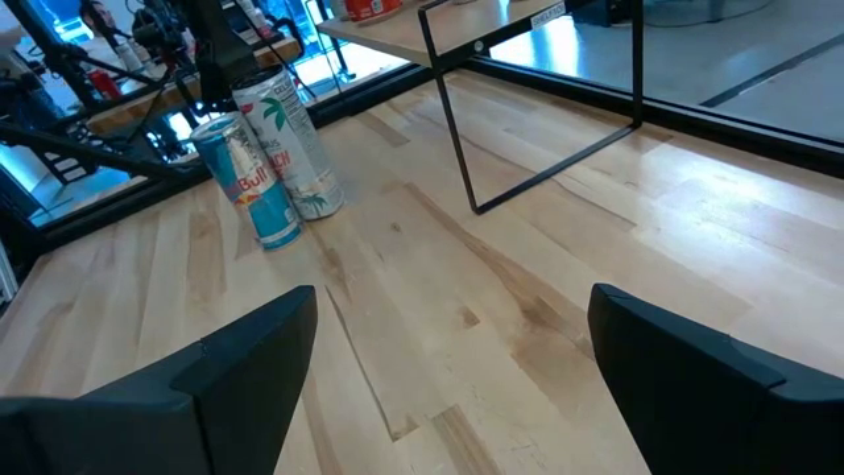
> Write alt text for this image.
A robot gripper's view of a wooden work surface with two drink cans and a small raised shelf.
> Along the approach axis only, how far from the fingertips to the white can @ (302, 157), in cm?
34.5
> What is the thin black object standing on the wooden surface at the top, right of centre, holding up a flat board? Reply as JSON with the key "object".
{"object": "metal frame"}
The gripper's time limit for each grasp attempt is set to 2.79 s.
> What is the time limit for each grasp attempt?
The time limit for each grasp attempt is 2.79 s.
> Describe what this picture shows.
Two dark gripper fingers reach over a light wooden surface where two drink cans stand on the left and a black metal frame supports a small raised shelf at the back.
